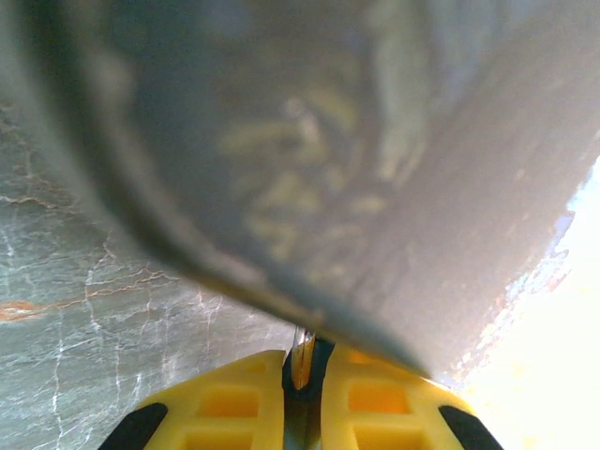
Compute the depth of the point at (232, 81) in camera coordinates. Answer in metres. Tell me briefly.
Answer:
About 0.092 m from the camera.
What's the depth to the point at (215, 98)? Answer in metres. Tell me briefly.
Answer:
0.091 m.
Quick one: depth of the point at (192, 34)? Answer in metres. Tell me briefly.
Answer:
Maybe 0.081 m.
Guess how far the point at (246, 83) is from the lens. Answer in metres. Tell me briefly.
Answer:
Maybe 0.095 m.
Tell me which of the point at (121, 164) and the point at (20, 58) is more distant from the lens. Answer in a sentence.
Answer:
The point at (121, 164) is farther.
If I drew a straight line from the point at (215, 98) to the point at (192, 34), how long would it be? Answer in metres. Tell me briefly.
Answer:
Estimated: 0.015 m.
